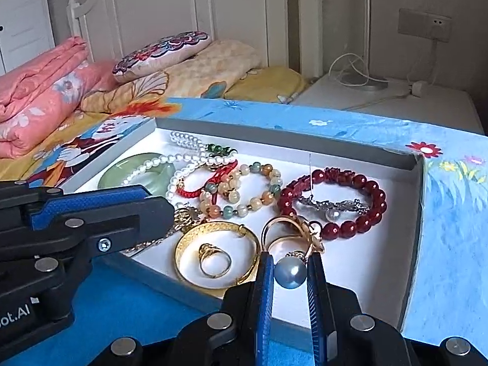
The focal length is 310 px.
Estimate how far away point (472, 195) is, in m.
0.244
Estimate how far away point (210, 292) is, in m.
0.181
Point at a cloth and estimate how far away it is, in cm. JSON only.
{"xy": [270, 83], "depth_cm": 93.8}
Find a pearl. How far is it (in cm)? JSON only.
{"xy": [290, 271], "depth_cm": 12.0}
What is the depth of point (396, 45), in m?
0.914
